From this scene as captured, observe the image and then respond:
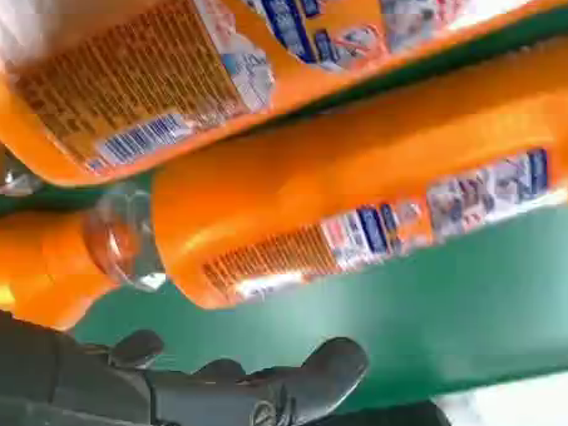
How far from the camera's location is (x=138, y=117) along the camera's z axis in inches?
7.24

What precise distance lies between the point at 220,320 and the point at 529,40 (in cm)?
30.1

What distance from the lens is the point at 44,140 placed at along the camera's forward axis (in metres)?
0.184

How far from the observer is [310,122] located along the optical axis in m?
0.259

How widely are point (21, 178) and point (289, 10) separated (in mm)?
137

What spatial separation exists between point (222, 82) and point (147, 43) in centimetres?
2.7

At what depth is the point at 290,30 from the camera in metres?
0.172

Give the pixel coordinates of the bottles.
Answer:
(396, 186)

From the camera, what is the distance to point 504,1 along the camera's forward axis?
7.00 inches

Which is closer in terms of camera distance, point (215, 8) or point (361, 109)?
point (215, 8)

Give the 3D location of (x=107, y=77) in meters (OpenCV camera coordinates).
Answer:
(-0.057, -0.044, 0.172)

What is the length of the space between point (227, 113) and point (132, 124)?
3.3cm

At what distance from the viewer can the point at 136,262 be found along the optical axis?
290 mm

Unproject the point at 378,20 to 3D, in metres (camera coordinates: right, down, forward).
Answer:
(0.028, -0.059, 0.173)

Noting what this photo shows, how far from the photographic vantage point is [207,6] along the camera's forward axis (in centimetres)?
16.3

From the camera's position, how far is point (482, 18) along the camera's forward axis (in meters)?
0.182

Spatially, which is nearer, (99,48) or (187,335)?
(99,48)
